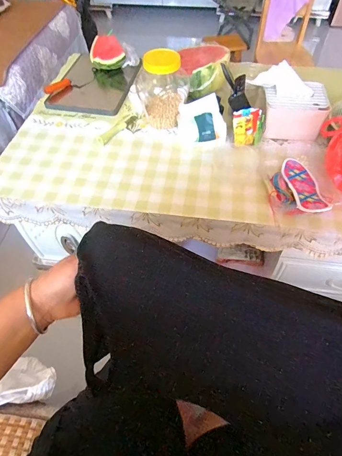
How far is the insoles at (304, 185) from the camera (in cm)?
72.5
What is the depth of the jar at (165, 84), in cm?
87.5
